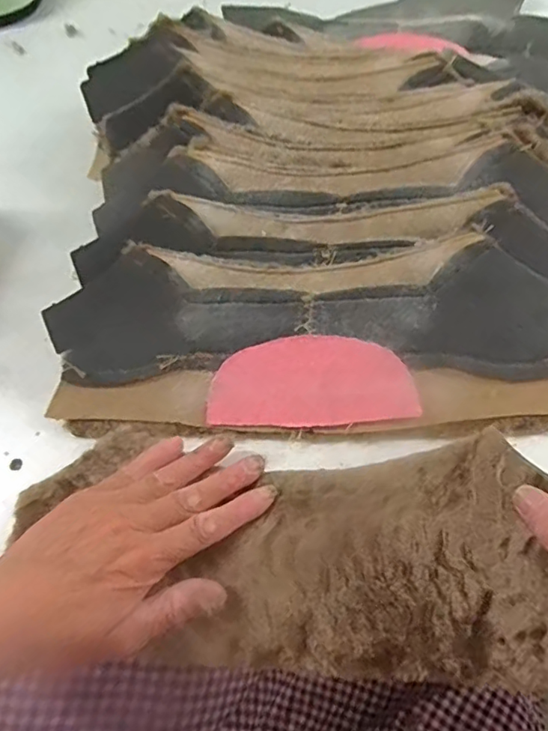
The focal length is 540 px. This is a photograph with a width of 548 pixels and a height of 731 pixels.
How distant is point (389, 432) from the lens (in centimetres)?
35.4

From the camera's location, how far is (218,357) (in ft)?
1.21

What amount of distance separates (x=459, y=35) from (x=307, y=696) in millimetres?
635

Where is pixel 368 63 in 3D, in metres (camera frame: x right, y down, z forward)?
(0.082, -0.261, 0.477)

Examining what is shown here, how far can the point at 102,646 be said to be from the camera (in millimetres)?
283

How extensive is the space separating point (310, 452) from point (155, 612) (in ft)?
0.44

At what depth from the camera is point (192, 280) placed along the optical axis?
0.37 metres

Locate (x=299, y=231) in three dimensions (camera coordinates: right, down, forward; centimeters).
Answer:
(1.8, -9.1, 37.3)

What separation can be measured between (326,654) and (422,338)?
0.20 meters

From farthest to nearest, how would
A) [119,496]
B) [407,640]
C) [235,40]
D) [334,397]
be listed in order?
[235,40] > [334,397] > [119,496] > [407,640]

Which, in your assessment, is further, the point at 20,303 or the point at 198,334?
the point at 20,303

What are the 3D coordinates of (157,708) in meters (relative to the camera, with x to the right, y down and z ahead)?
(-0.077, 0.228, 0.356)

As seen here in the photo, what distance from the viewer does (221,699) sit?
1.243 ft

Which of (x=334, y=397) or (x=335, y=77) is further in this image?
(x=335, y=77)

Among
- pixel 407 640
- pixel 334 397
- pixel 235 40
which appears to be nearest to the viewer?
pixel 407 640

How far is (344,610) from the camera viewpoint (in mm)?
290

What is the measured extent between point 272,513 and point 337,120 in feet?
0.97

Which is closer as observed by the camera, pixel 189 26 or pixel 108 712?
pixel 108 712

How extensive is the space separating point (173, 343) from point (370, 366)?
0.13m

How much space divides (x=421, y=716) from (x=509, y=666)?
0.25 metres

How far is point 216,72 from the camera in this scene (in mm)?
456

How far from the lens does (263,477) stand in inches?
13.29

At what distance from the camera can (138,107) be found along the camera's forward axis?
0.46m
